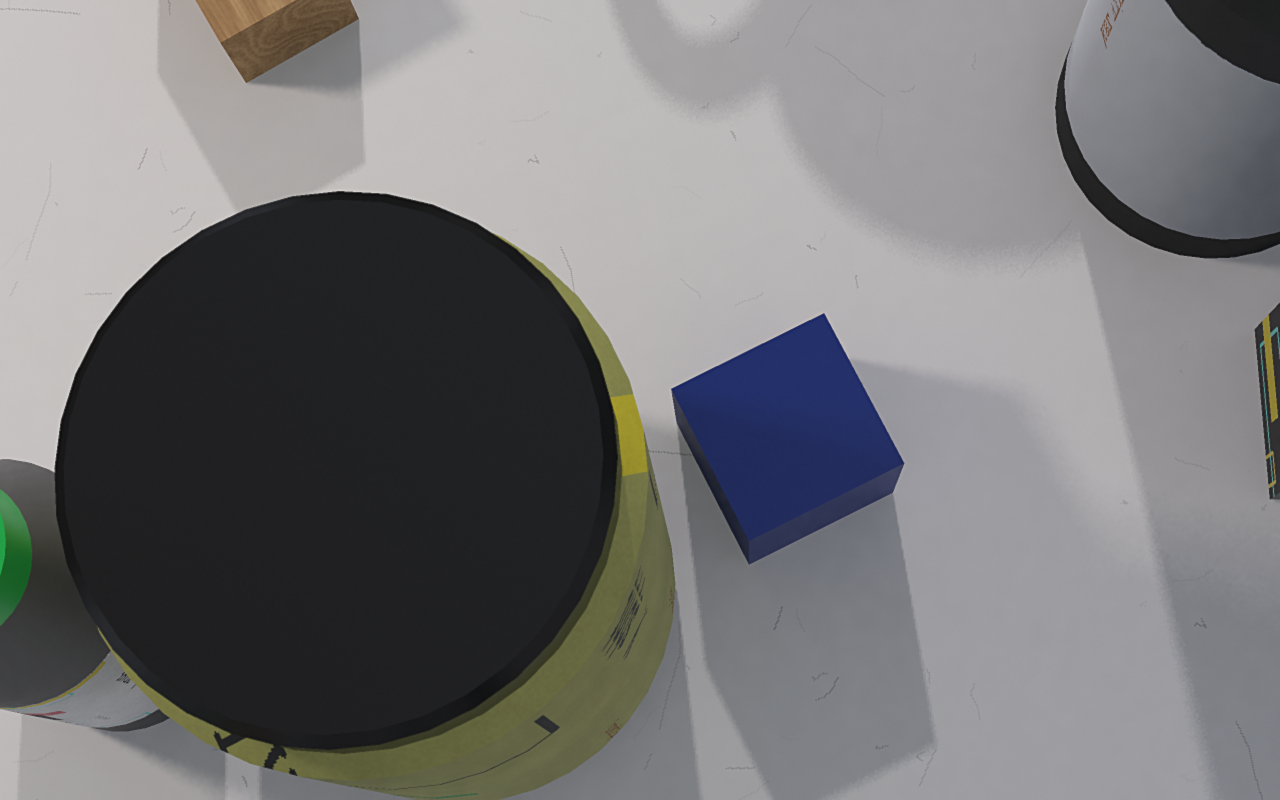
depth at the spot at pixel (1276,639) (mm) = 449
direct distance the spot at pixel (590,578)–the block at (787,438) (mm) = 127
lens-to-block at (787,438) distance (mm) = 428
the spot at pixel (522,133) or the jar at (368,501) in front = jar at (368,501)
